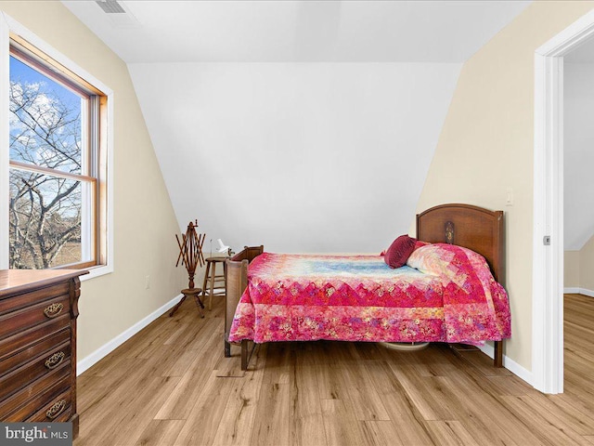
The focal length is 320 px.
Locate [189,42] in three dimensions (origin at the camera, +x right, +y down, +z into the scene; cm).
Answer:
(-91, -154, 271)

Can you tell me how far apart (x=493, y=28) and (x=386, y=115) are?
3.78 feet

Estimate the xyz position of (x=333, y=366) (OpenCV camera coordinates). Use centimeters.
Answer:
(28, 111, 246)

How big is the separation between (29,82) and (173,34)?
1092 mm

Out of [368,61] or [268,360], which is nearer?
[268,360]

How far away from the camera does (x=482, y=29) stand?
255 centimetres

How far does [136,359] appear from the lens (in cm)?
255

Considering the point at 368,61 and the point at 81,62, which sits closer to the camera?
the point at 81,62

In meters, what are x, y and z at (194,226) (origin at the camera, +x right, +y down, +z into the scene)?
(-1.27, 0.04, 3.96)

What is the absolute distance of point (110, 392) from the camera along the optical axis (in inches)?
81.0

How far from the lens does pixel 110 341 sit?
2.69 meters

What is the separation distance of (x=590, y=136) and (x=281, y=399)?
426 cm

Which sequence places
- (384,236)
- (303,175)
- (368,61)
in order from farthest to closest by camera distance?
(384,236) → (303,175) → (368,61)

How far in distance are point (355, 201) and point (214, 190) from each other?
6.00 ft

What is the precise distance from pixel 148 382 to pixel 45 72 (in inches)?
89.0

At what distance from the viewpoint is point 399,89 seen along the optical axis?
128 inches

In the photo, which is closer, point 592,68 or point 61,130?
point 61,130

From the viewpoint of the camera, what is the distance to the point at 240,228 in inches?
177

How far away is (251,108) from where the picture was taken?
11.1ft

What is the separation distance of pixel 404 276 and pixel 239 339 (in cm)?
139

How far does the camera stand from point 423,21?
2439mm

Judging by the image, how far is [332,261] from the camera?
3541mm

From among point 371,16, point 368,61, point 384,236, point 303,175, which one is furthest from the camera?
point 384,236
